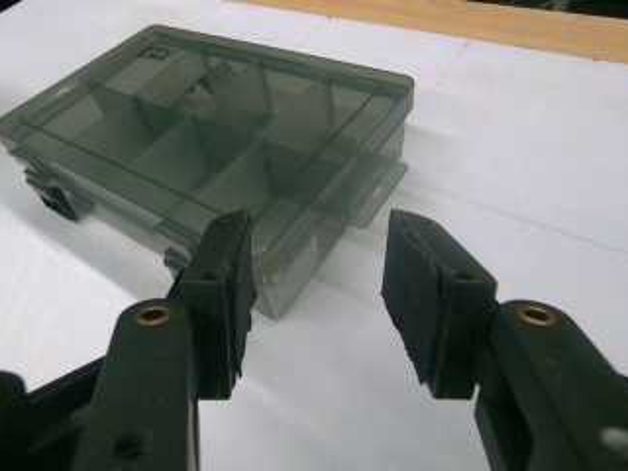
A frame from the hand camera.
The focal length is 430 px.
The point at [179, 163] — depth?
9.0 in.

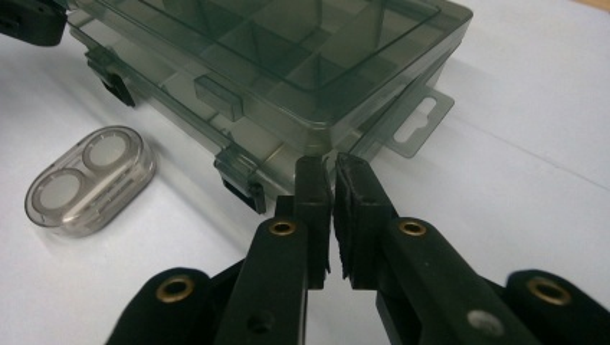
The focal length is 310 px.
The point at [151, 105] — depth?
7.9 in.

